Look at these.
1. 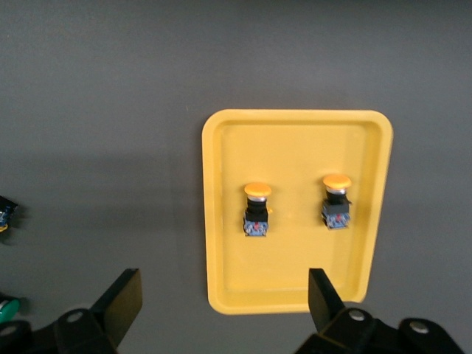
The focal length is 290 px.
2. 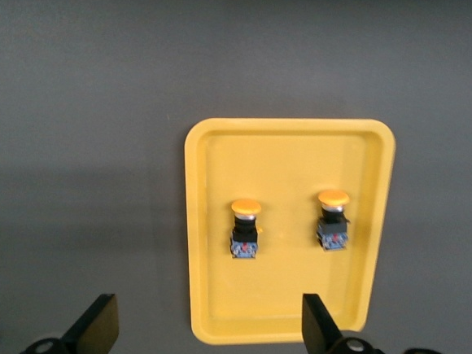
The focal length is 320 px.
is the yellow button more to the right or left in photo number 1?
Right.
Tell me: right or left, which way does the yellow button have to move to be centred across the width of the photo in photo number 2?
Left.
